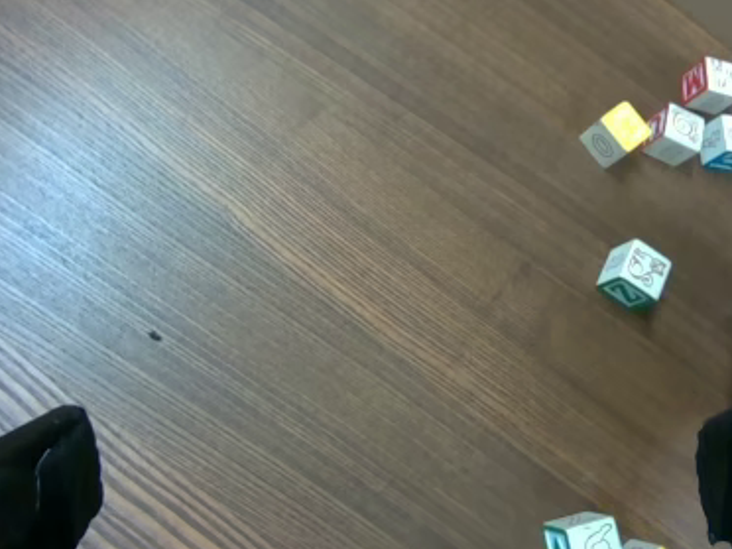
> To extend this photo's scene beyond the white cube at (581,536), continuing away from the gripper, should I add canvas on the right or left edge?
right
> To centre the green-marked cube at (638,268) in the photo, should the green-marked cube at (638,268) be slid right or left, as seen from the camera?
left
> The white cube at (581,536) lands on which side, left or right, if the image is flipped top-to-bottom?
right
